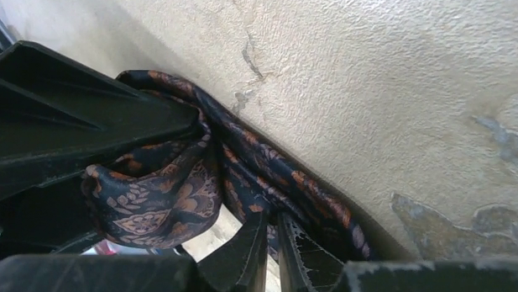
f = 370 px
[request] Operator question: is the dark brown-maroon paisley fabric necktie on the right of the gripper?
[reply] No.
